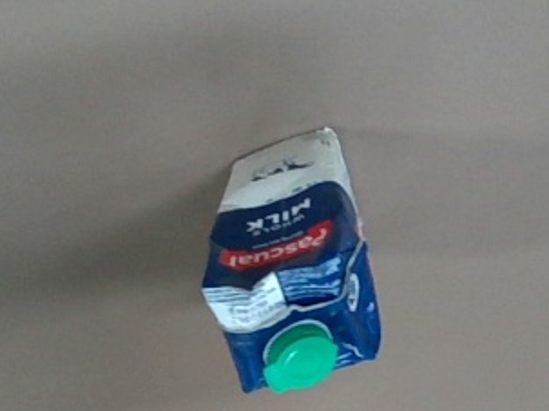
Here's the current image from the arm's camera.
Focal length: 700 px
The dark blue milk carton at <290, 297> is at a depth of 30.7 cm.
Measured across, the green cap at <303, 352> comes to 3.4 cm.
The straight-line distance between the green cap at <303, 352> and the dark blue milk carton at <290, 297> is 2.6 cm.
